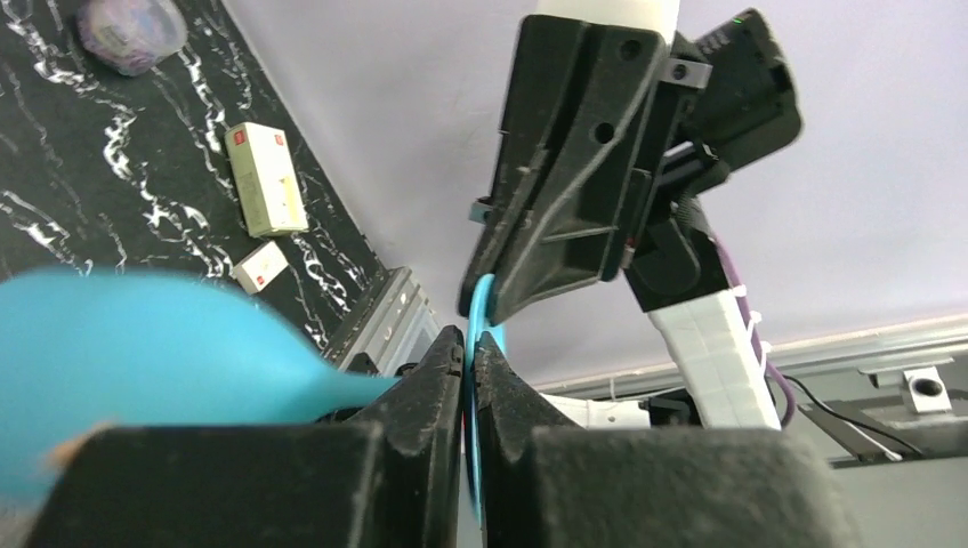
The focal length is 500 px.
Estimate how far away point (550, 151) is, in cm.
18.5
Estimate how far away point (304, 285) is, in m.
0.559
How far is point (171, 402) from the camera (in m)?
0.141
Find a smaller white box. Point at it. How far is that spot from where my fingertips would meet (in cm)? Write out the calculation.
Where the fingertips would meet: at (467, 337), depth: about 14.9 cm
Smaller white box: at (260, 267), depth: about 49.1 cm
Ahead = object depth - fingertip depth = 49.1 - 14.9 = 34.2 cm
Right of the fingertips: about -21.1 cm
Down from the fingertips: about -2.9 cm
Straight-line distance = sqrt(ahead^2 + right^2 + down^2) = sqrt(34.2^2 + (-21.1)^2 + (-2.9)^2) = 40.3 cm
